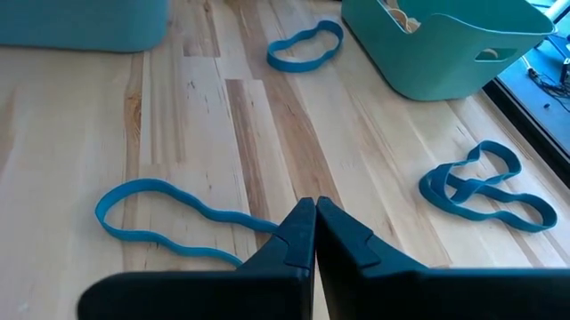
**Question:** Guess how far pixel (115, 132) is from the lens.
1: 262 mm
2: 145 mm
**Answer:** 1

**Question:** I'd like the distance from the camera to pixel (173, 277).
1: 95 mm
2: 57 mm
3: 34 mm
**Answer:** 3

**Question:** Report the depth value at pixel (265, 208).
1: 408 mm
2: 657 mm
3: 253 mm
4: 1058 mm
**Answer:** 3

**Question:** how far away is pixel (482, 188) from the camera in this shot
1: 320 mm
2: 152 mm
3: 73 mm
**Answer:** 1

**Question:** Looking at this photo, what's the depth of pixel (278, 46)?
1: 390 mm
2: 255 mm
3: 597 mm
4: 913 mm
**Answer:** 1

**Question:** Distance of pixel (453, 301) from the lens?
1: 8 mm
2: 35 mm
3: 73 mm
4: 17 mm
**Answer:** 2

